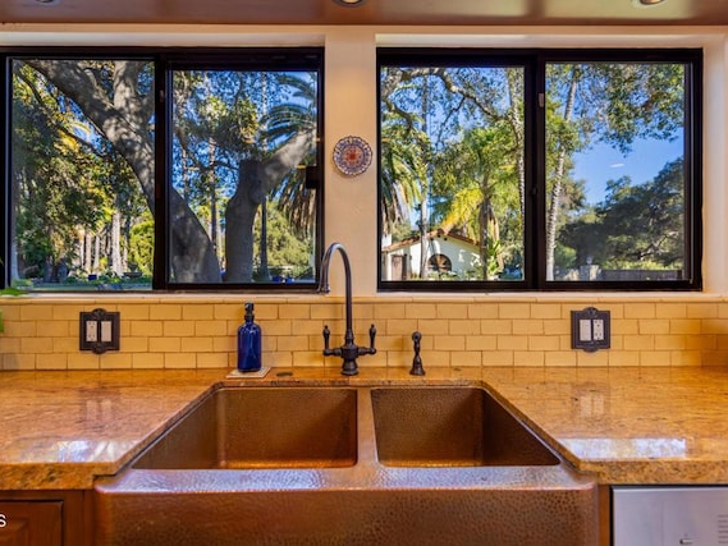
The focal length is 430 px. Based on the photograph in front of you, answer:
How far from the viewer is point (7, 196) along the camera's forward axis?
64.1 inches

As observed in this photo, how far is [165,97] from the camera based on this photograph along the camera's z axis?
164cm

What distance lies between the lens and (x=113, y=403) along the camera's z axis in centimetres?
112

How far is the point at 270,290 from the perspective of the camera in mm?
1633

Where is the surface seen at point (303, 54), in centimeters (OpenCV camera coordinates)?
(-23, -85, 165)

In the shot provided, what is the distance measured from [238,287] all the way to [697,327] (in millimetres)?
1661

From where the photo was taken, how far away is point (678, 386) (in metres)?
1.26

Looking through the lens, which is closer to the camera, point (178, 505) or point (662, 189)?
point (178, 505)

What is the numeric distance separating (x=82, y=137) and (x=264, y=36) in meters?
0.81

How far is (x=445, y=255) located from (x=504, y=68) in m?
0.77

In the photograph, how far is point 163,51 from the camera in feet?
5.36

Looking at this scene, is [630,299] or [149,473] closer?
[149,473]

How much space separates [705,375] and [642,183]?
2.40ft

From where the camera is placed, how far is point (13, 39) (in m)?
1.58

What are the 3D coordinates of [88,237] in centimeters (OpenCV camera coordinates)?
(-106, -14, 164)

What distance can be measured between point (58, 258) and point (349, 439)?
1.31 meters

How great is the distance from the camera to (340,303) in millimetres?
1507

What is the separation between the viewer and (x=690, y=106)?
1.66 m

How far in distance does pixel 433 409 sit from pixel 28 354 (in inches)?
54.4

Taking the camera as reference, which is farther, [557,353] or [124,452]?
[557,353]

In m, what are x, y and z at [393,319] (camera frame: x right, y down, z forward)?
(0.10, 0.16, 1.50)
